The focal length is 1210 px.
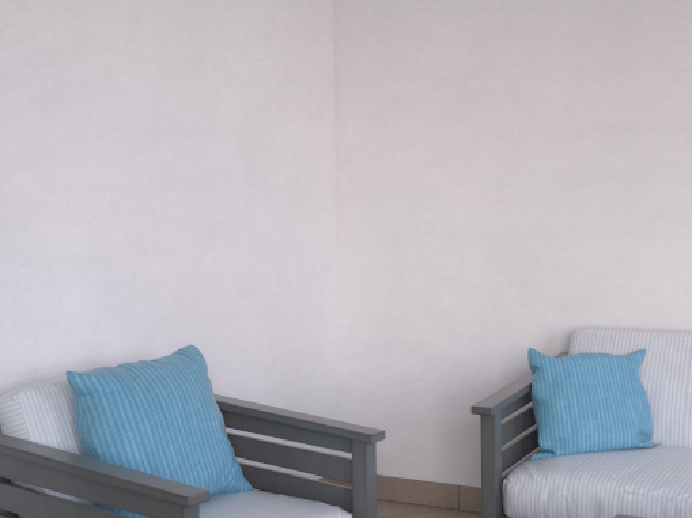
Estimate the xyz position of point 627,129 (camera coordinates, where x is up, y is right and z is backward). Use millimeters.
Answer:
(464, 1013, -4279)

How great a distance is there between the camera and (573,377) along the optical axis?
392cm

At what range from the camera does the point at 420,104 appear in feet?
15.4

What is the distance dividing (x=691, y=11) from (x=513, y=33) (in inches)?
26.6

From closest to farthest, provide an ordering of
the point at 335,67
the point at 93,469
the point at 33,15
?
the point at 93,469 → the point at 33,15 → the point at 335,67

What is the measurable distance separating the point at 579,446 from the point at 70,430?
1584 mm

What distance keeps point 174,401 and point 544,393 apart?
4.09ft

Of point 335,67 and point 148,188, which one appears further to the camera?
point 335,67

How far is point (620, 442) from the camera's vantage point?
3.87 m

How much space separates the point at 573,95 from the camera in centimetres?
437

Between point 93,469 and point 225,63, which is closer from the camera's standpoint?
point 93,469

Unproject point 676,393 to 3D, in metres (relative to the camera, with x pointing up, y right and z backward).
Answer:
(-0.44, 1.09, -3.98)

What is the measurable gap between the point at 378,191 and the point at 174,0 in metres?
1.23

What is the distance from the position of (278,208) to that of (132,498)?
1.83 meters

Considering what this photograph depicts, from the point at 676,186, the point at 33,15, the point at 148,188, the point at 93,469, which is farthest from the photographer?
the point at 676,186

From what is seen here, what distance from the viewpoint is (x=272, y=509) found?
10.9ft

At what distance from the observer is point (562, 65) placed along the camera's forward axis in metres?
4.39

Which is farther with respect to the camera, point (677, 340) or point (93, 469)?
point (677, 340)

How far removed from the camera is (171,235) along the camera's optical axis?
4032 millimetres

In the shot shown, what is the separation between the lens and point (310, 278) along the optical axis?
477 cm

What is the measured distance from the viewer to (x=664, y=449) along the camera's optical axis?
3.89 metres

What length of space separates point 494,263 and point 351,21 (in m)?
1.14

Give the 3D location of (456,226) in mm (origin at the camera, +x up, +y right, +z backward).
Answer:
(127, 427, -4659)
